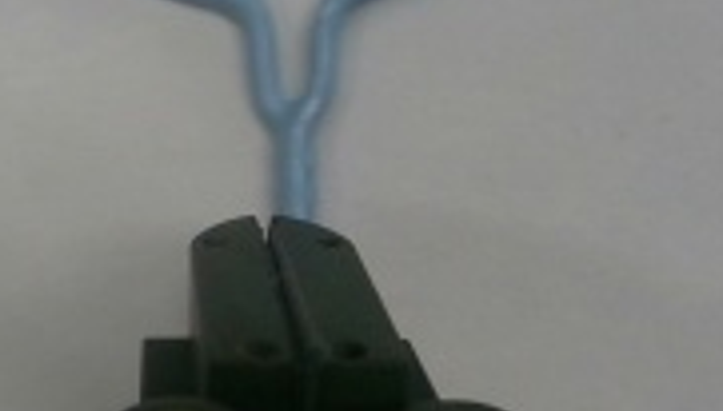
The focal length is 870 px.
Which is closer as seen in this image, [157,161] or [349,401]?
[349,401]

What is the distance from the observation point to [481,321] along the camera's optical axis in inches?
4.91

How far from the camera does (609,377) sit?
12.4 cm

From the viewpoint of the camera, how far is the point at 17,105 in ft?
0.413

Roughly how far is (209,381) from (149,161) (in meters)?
0.057

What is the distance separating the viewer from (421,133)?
0.129 metres

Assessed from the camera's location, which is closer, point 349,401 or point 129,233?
point 349,401

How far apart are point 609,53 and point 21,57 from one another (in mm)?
86

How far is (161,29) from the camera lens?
0.424 feet

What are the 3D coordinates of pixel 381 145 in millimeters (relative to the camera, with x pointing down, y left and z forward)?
(-9, -2, 128)

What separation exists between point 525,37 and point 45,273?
77 mm

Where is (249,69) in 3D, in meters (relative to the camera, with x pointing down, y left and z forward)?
(-0.020, 0.017, 0.129)

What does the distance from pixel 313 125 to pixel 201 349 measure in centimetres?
5.6

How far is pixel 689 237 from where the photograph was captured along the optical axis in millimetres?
128

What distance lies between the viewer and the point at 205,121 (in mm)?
127

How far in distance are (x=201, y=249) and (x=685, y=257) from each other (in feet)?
0.225

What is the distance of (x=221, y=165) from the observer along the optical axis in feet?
0.415

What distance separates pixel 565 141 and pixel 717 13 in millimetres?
27

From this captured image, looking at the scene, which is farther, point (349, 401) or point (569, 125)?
point (569, 125)

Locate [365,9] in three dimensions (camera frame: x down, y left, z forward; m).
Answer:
(-0.029, 0.000, 0.132)

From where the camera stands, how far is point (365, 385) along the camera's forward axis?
7.7 cm
